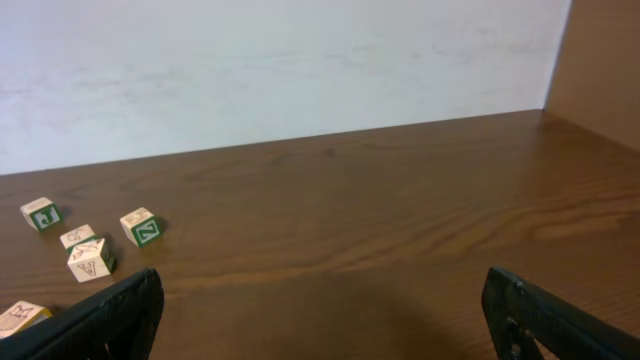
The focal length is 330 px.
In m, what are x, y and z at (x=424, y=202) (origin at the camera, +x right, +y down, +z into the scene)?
(0.140, 0.031, 0.423)

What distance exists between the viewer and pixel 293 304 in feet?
0.98

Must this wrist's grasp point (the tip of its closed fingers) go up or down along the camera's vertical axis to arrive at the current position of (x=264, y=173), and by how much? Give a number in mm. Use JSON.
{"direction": "up", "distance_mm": 43}

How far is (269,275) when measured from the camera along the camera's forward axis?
331mm

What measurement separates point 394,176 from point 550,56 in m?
0.44

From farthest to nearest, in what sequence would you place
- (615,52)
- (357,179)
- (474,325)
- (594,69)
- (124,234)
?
(594,69) > (615,52) > (357,179) > (124,234) > (474,325)

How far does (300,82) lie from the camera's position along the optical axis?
0.58 m

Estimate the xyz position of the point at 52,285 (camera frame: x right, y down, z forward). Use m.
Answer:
(-0.278, 0.112, 0.338)

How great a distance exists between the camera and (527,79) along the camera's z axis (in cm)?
64.7

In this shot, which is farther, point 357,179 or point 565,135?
point 565,135

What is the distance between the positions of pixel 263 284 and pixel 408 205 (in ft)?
0.69

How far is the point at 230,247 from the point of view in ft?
1.22

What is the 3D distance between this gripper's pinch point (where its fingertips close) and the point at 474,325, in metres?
0.23

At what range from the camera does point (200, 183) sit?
1.648 feet

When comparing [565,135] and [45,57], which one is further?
[565,135]

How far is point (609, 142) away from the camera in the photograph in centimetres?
53.7

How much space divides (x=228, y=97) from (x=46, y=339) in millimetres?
555

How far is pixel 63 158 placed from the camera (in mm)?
593

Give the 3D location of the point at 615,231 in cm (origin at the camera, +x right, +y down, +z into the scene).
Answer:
(32.9, 5.8, 35.4)

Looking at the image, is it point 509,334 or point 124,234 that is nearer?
point 509,334

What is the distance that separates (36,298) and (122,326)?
353mm

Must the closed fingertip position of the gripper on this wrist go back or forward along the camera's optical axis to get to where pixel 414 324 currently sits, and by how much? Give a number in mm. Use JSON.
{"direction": "forward", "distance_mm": 178}

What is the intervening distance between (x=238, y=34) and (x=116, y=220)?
0.34 m

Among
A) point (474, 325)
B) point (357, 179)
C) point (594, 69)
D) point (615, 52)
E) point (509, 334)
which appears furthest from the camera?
point (594, 69)

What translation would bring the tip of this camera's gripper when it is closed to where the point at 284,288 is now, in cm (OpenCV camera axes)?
(-3.1, 7.2, 22.1)

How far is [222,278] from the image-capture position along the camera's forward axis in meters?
0.33

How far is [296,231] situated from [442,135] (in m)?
0.36
